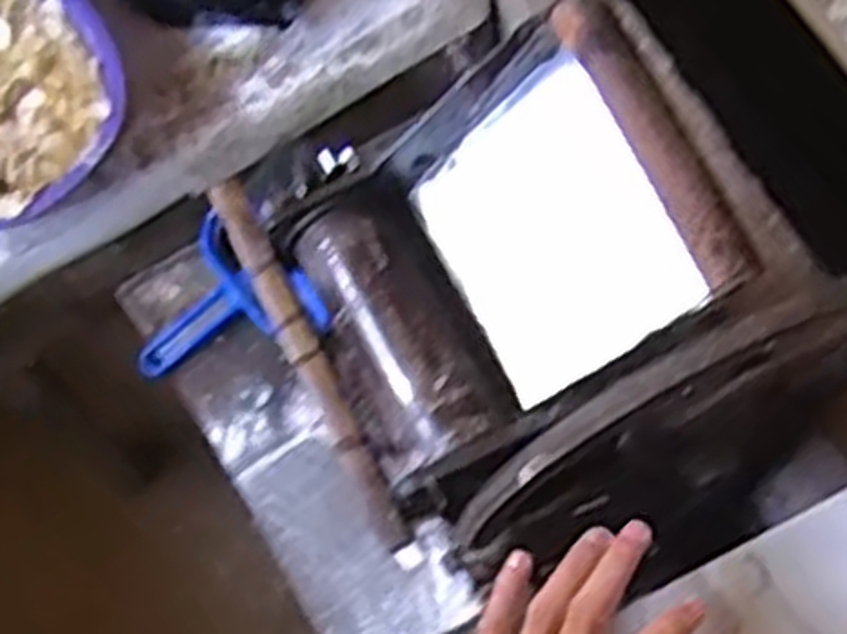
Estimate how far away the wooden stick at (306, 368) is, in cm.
65.8
